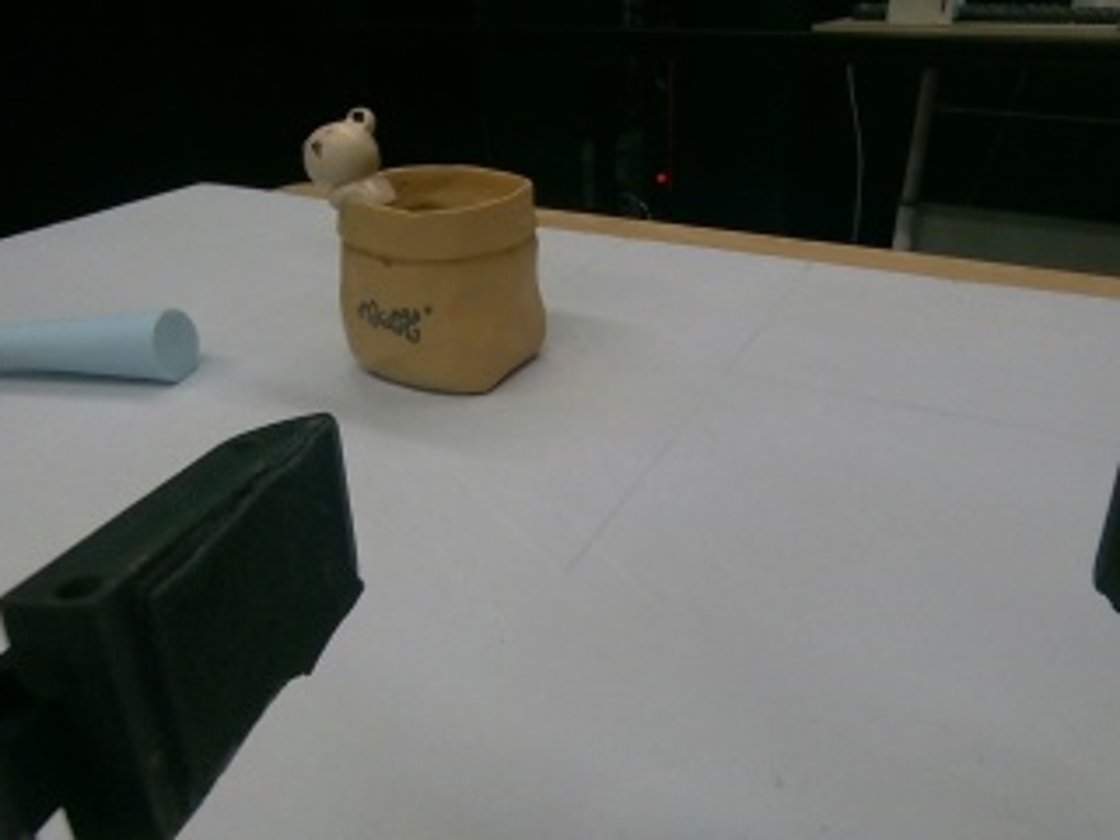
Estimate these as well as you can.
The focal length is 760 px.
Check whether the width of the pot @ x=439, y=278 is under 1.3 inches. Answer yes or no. No.
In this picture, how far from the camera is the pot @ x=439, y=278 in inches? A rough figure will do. 11
